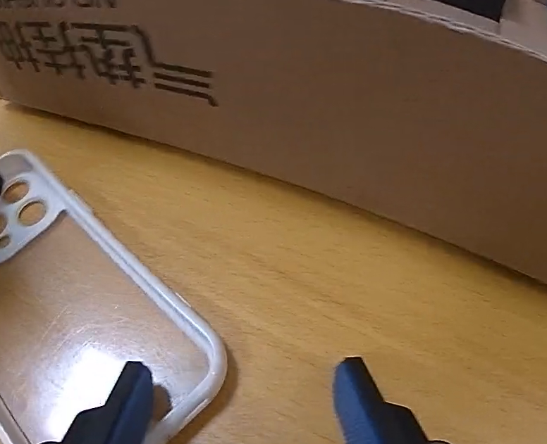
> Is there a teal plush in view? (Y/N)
N
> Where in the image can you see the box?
<383, 120>
